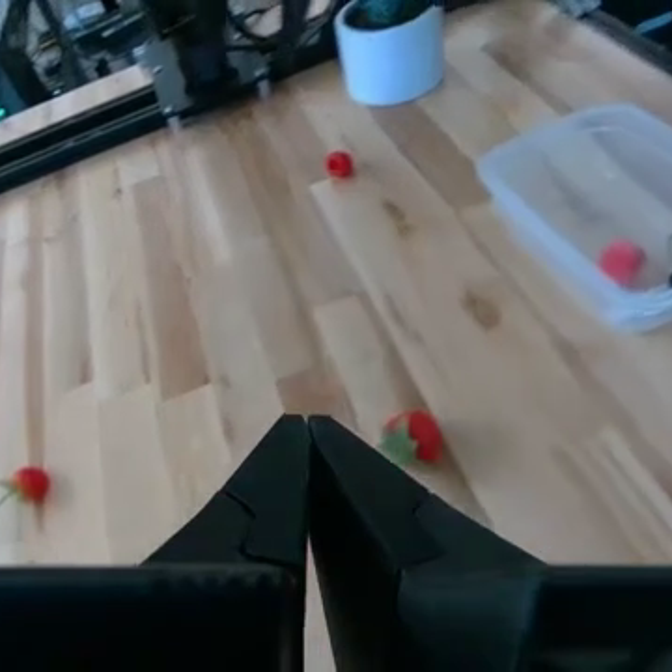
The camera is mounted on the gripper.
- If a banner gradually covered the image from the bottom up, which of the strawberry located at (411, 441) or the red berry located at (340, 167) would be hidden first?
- The strawberry
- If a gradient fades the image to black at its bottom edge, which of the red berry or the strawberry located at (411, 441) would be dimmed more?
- The strawberry
